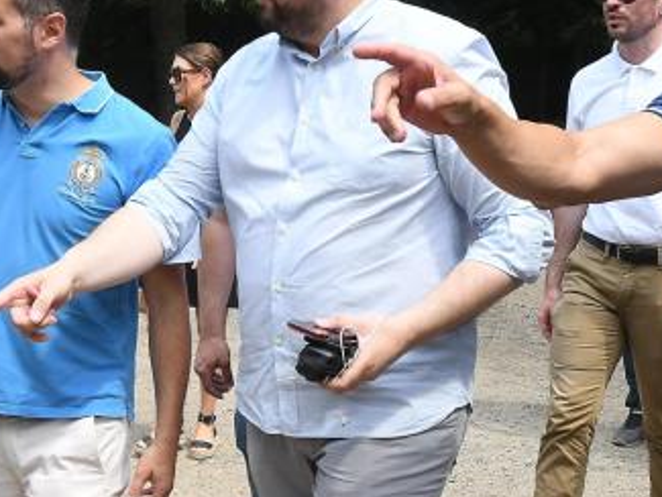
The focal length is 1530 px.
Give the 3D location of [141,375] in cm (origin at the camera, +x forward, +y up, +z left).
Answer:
(891, -73, 109)

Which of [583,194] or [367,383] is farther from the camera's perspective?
[367,383]

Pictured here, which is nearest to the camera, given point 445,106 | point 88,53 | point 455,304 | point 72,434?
point 445,106

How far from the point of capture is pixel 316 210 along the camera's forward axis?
3124 millimetres

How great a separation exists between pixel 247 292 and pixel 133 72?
19668mm

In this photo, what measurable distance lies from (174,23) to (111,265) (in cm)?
1686

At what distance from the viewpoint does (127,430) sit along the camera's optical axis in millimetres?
3692

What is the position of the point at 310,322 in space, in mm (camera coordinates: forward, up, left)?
(3000, -145, 39)

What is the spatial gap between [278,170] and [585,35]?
2118cm

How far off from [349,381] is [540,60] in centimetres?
2196

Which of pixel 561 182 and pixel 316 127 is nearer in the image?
pixel 561 182

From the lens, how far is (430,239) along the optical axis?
10.3 ft

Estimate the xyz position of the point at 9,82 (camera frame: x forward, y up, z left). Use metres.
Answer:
(3.53, 0.38, 0.73)

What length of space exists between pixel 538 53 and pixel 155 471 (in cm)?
2127

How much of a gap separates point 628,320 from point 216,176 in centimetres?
252

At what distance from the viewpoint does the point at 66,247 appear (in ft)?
11.5

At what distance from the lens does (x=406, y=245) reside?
10.3 feet

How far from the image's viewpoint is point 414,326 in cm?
294

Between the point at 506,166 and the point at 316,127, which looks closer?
the point at 506,166

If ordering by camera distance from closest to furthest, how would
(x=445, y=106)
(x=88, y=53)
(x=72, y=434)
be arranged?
(x=445, y=106)
(x=72, y=434)
(x=88, y=53)

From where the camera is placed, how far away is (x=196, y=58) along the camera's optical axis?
25.1ft

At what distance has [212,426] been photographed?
7.27 meters

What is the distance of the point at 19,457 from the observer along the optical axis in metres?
3.56
